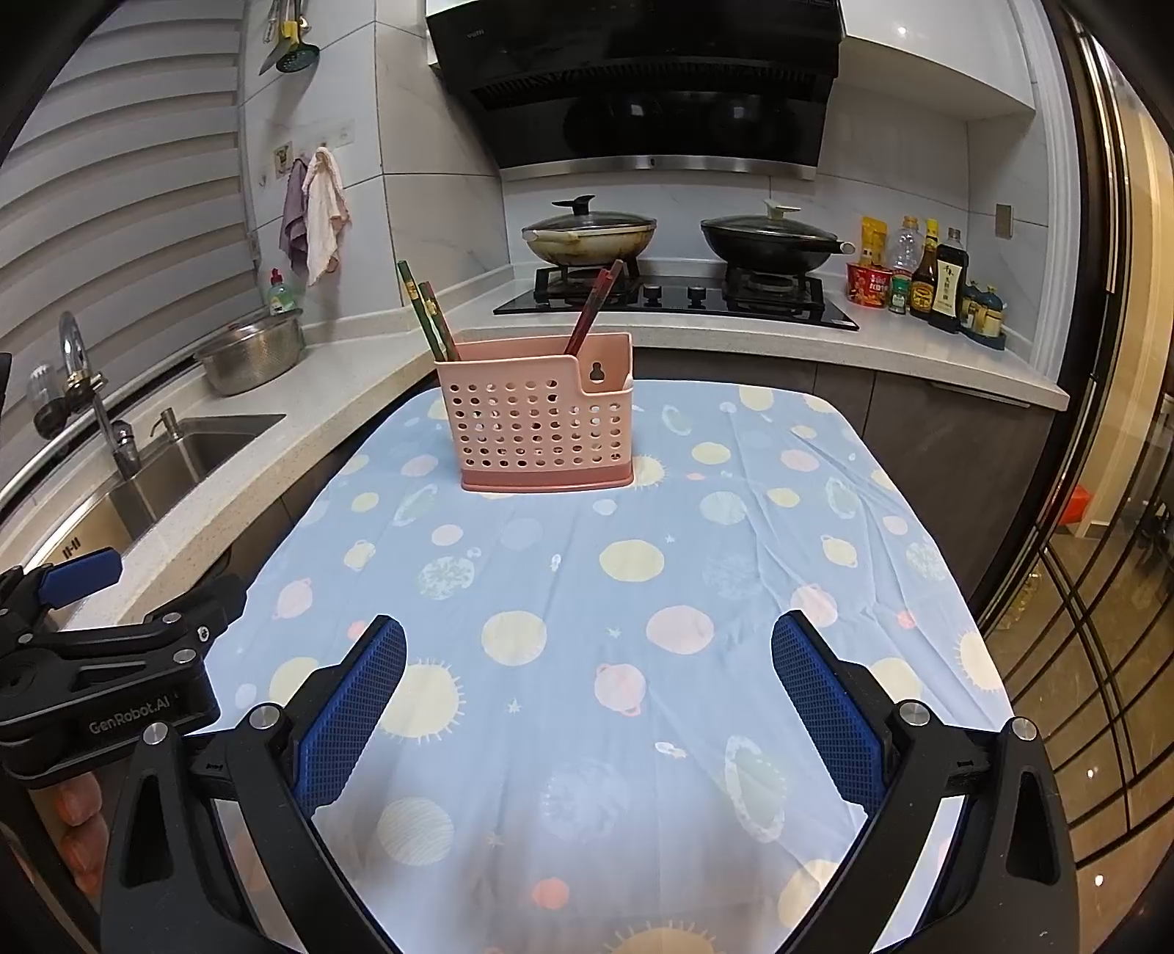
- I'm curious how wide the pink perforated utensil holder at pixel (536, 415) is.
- 18 cm
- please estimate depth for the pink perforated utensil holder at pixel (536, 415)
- 42 cm
